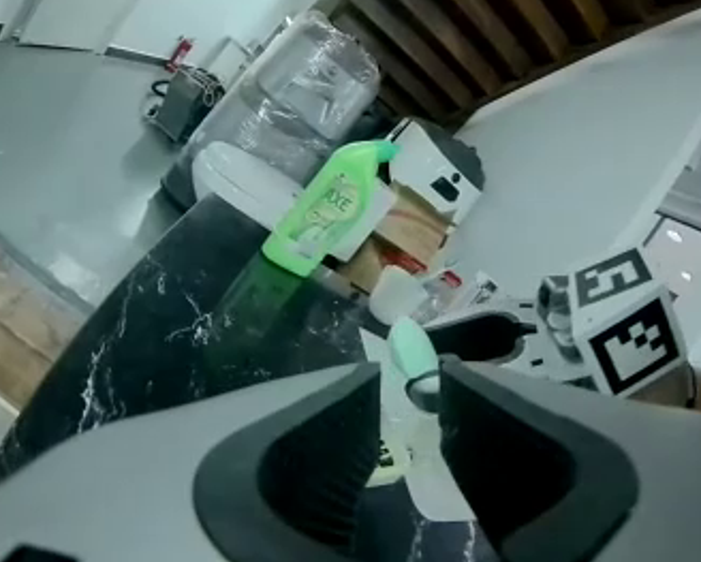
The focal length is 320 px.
If I'm looking through this camera, how far away is the surface at (x=635, y=67) in centimeters? Number only. 103.5
Guess how far the point at (x=407, y=349) is from the lens. Measure in centimeters. Number only. 23.8
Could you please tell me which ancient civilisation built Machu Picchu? The Inca.
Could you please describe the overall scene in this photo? A gripper's two dark fingers reach over a marbled surface where a bottle is standing, with a small rounded object between or just beyond the fingertips. Nearby are some boxes and blocks with square black-and-white markers. In the background there are plastic-wrapped items, a smooth floor and a slatted wooden structure.
Judging from the image, how far is the surface at (x=246, y=276) from the point at (x=407, y=349) in centimeters? Number only. 23.2
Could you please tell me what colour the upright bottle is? The bottle is bright green.
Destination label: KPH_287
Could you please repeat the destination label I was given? KPH_287
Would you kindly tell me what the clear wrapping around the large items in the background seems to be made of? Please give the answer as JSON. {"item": "clear wrapping", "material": "plastic"}
